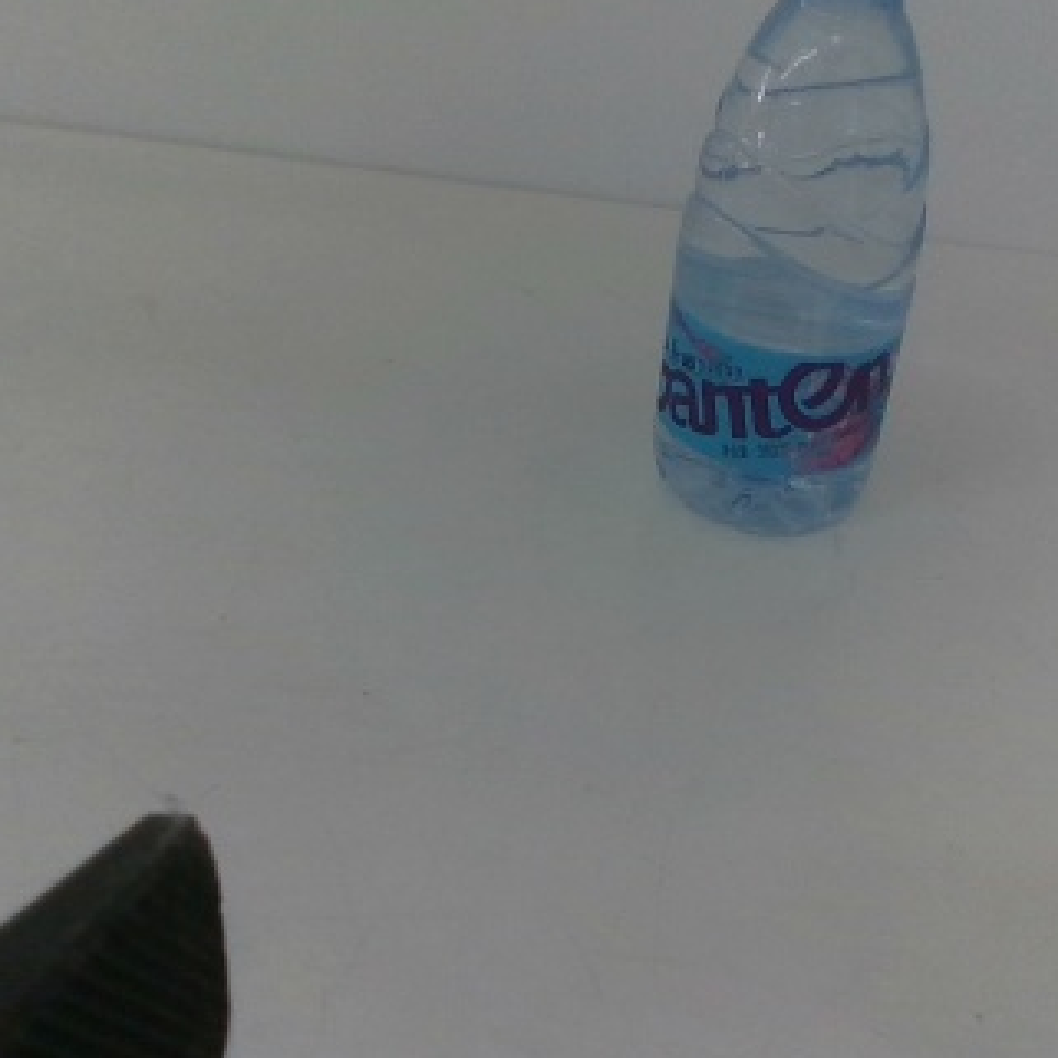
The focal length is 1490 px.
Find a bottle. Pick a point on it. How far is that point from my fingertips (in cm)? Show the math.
Where the fingertips would meet: at (670, 940), depth ≈ 11.9 cm
Bottle: at (802, 222), depth ≈ 38.4 cm
Ahead = object depth - fingertip depth = 38.4 - 11.9 = 26.5 cm
Right of the fingertips ≈ 5.0 cm
Down from the fingertips ≈ -11.3 cm
Distance = sqrt(ahead^2 + right^2 + down^2) = sqrt(26.5^2 + 5.0^2 + (-11.3)^2) = 29.2 cm
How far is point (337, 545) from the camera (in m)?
0.403
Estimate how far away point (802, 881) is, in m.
0.320
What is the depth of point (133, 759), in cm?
32.8
